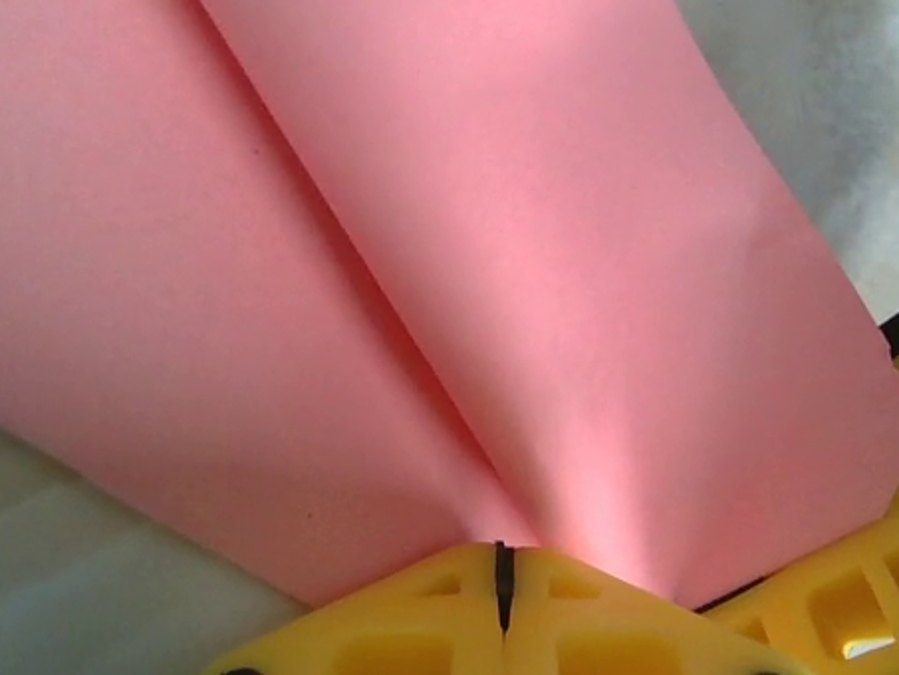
tool tip to the thin pink-red paper sheet at [338, 203], in tool frame
Use cm. 1.6 centimeters to the left, 4.7 centimeters up and 0.3 centimeters forward.
